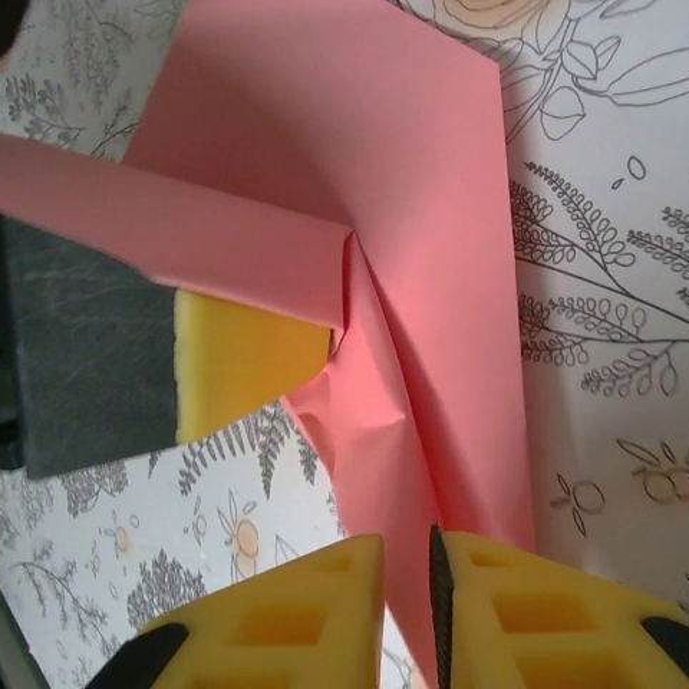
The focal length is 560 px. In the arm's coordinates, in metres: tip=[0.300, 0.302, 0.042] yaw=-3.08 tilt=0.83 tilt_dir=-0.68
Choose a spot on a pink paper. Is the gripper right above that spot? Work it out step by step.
Pink paper: at (338, 111)
Spot straight below the gripper: (485, 528)
Gap right in the image ≈ -0.037 m
Gap up in the image ≈ 0.098 m
Image right, in the arm's axes = (cos(yaw), sin(yaw)) = (cos(-3.08), sin(-3.08)) = (-0.998, -0.062)
Image up, in the arm's axes = (-sin(yaw), cos(yaw)) = (0.062, -0.998)
Move = gap right · image right + gap up · image up = -0.037 · (-0.998, -0.062) + 0.098 · (0.062, -0.998) = (0.043, -0.096) m
Target = tip + move = (0.300, 0.302) + (0.043, -0.096) = (0.343, 0.206) m
Distance to move = √(0.043² + (-0.096)²) = 0.105 m
Lined up (within 0.02 m)? 0.105 ≥ 0.02, so no
